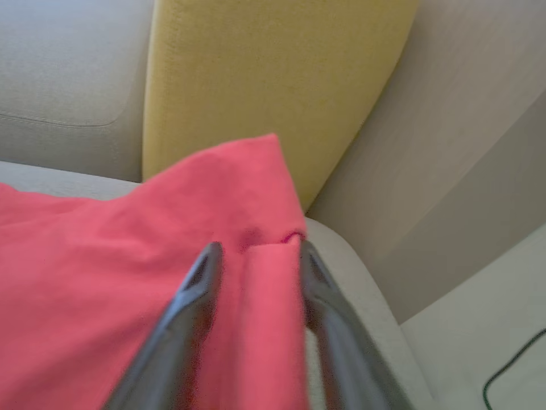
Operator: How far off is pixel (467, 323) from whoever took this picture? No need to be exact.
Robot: 51 centimeters
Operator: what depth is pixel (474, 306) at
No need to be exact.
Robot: 51 centimeters
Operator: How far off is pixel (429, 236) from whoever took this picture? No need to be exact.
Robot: 38 centimeters
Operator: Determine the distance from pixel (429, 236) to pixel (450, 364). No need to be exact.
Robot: 33 centimeters
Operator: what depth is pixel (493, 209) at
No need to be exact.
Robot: 37 centimeters
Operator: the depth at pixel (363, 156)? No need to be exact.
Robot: 44 centimeters
